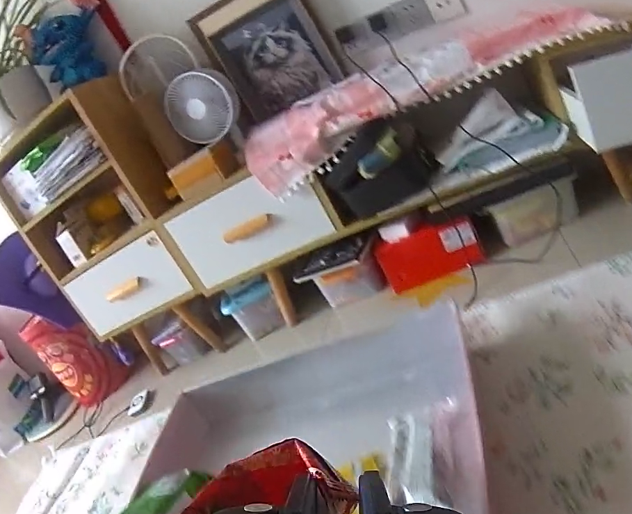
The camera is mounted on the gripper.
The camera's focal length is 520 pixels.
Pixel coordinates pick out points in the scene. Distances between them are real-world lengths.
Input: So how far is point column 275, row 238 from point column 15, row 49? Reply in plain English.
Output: Somewhere around 94.0 centimetres.
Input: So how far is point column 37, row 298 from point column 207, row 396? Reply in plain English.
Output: Somewhere around 117.1 centimetres.
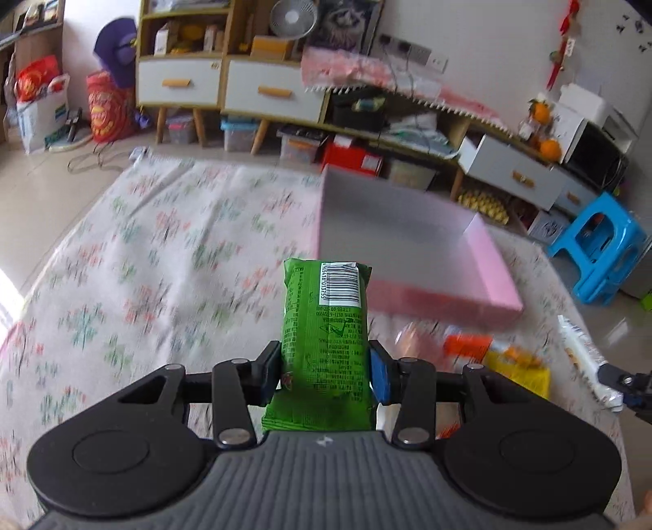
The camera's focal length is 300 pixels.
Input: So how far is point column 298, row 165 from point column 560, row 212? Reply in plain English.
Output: Somewhere around 126.5 centimetres.
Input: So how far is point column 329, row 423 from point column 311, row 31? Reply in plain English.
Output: Somewhere around 117.1 centimetres.
